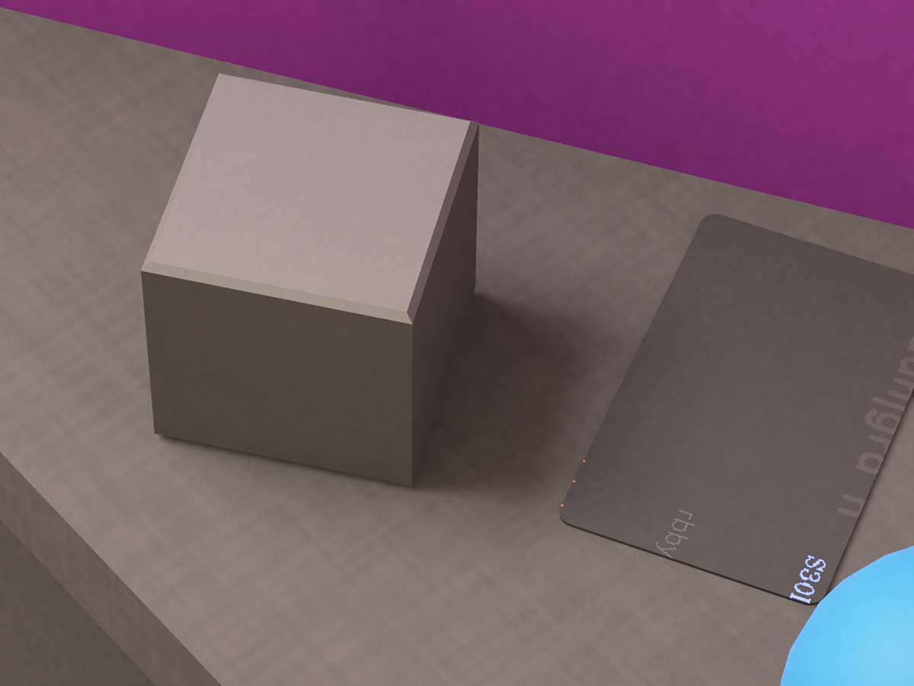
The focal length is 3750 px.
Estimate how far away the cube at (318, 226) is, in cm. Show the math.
Real span ~ 7.1 cm
Opposite edges: (271, 456), (345, 96)
Span in pixels = sqrt((345 - 271)**2 + (456 - 96)**2) = 368 px
Distance from the camera = focal length * real span / span in pixels = 3750 * 7.1 / 368 = 72.4 cm
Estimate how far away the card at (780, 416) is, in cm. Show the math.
Real span ~ 5.4 cm
Opposite edges: (635, 355), (882, 460)
Span in pixels = sqrt((882 - 635)**2 + (460 - 355)**2) = 268 px
Distance from the camera = focal length * real span / span in pixels = 3750 * 5.4 / 268 = 75.6 cm
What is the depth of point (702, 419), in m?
0.739
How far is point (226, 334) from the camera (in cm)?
70.5
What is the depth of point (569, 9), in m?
0.756
